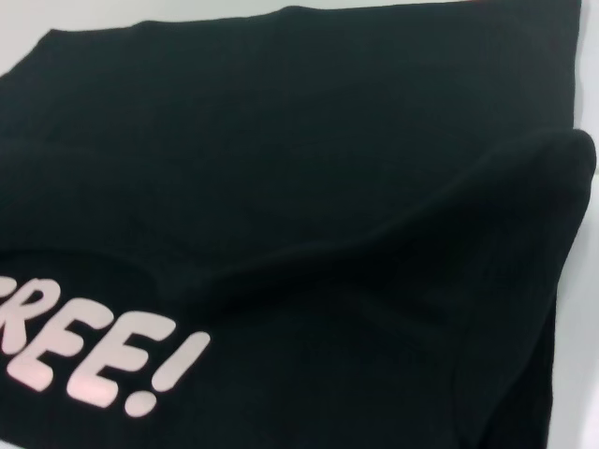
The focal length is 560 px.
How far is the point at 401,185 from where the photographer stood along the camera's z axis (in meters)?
0.329

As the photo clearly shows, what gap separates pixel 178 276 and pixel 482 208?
165 mm

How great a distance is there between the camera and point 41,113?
493mm

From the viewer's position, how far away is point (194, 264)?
317 mm

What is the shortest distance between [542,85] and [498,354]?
207 mm

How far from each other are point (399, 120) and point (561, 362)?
0.638 feet

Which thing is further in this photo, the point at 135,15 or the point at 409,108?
the point at 135,15

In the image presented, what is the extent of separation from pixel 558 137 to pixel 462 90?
0.095 metres

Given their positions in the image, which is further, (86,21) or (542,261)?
(86,21)

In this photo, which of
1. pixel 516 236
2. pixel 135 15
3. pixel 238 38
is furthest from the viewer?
pixel 135 15

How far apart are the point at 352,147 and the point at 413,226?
0.310 feet

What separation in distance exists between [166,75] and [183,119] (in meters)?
0.081

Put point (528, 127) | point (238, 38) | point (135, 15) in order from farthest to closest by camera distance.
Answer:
point (135, 15), point (238, 38), point (528, 127)

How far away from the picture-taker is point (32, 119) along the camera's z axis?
19.22 inches

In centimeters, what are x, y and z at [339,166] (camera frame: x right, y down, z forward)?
(2.2, -3.8, 35.4)

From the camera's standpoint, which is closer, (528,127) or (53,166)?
(528,127)

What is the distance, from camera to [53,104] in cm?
49.9

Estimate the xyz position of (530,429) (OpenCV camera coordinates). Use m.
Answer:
(0.087, 0.079, 0.222)

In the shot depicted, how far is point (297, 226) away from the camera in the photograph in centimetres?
32.3

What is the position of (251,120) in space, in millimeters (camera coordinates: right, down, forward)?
(-39, -78, 416)

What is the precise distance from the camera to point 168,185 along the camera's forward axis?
0.377m

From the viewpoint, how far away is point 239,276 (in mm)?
295

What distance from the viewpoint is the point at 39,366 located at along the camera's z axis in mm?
293
